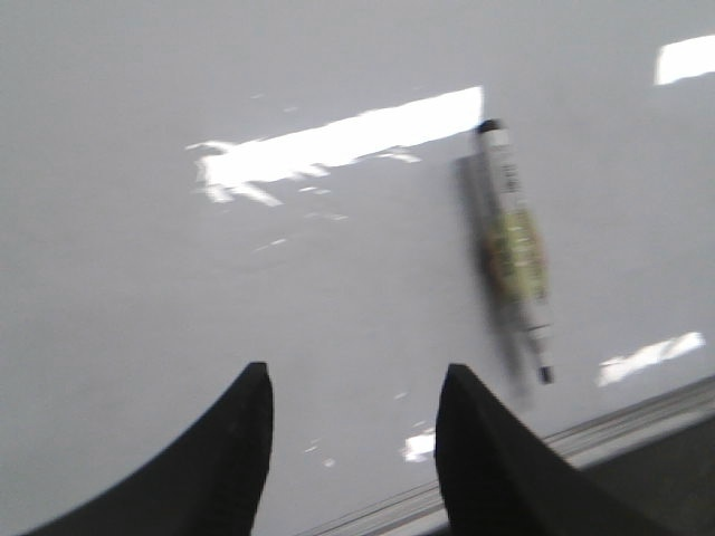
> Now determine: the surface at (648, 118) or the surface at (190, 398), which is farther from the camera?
the surface at (648, 118)
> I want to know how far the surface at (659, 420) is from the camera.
27.4 centimetres
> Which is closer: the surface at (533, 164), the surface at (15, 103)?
the surface at (15, 103)
